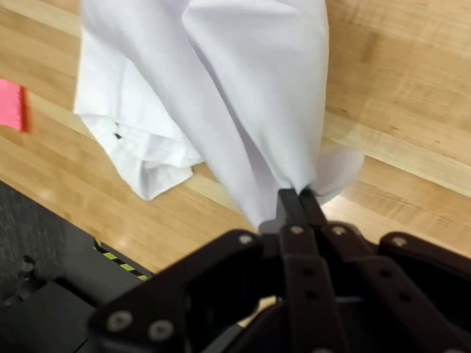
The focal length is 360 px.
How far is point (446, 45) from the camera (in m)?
0.297
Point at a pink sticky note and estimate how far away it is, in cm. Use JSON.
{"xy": [5, 91], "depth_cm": 54.6}
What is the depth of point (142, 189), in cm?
47.5
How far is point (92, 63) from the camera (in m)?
0.450
